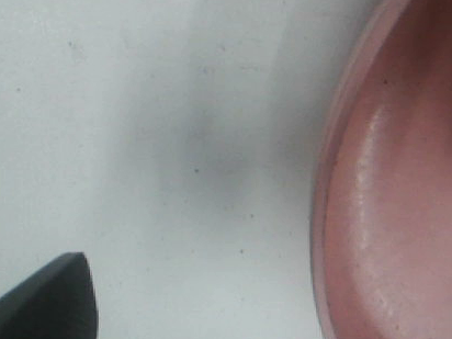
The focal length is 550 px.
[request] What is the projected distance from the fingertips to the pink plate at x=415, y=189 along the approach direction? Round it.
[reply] 4 centimetres
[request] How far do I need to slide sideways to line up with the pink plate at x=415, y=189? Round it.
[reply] Right 4 centimetres
